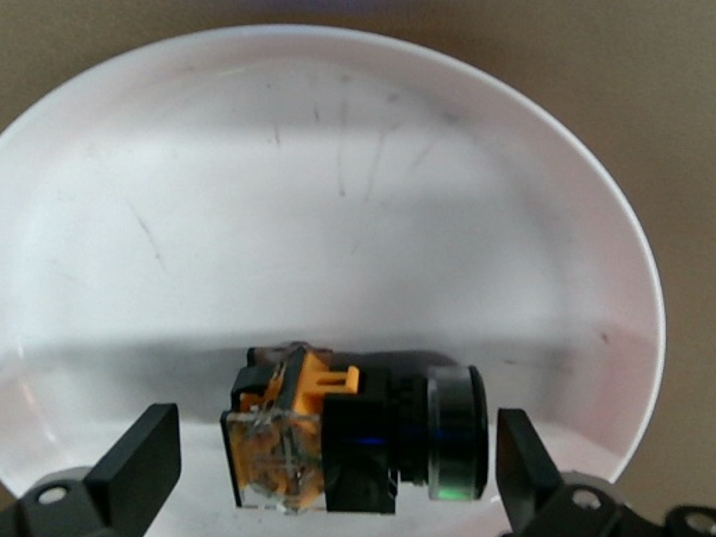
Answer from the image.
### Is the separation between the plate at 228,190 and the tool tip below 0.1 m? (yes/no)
Yes.

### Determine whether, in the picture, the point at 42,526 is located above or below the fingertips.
Below.

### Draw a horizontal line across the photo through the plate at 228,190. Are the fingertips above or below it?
Below.

